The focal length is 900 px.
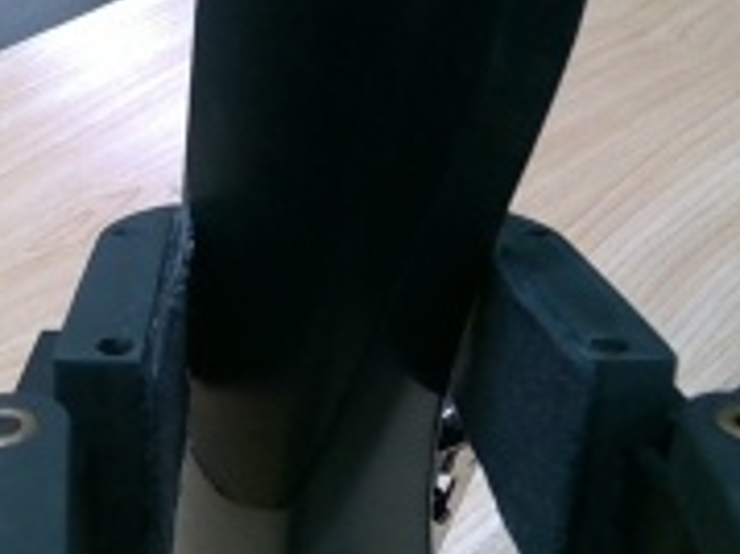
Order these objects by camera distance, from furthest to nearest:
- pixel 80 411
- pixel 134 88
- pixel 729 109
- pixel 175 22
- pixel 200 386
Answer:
1. pixel 175 22
2. pixel 134 88
3. pixel 729 109
4. pixel 200 386
5. pixel 80 411

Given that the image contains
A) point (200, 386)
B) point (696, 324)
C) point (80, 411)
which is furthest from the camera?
point (696, 324)

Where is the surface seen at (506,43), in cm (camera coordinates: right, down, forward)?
(1.2, -2.1, 8.0)

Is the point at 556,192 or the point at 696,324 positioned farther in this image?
the point at 556,192

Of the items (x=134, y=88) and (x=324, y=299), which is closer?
(x=324, y=299)

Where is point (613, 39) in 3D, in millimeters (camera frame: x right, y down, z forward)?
(126, -126, 490)

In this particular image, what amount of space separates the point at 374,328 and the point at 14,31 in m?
1.85

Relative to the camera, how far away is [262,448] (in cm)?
9.5

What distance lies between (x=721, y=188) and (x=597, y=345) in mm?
350

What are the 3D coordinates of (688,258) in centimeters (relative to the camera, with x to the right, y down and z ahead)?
(12.2, -0.8, 37.4)

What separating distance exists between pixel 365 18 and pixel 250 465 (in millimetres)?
48

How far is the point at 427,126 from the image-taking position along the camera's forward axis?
0.08 metres

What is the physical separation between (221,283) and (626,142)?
36.4 cm

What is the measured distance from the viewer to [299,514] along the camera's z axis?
94mm

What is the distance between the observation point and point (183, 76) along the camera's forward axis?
1.590 feet

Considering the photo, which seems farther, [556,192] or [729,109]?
[729,109]

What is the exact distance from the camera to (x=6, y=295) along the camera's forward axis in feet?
1.21

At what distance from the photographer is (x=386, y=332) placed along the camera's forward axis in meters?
0.09

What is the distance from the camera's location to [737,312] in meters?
0.35

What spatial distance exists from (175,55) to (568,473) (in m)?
0.47

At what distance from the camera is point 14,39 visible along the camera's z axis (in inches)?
66.31

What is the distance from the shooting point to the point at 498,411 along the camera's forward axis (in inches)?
3.70

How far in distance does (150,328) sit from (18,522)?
2.4cm
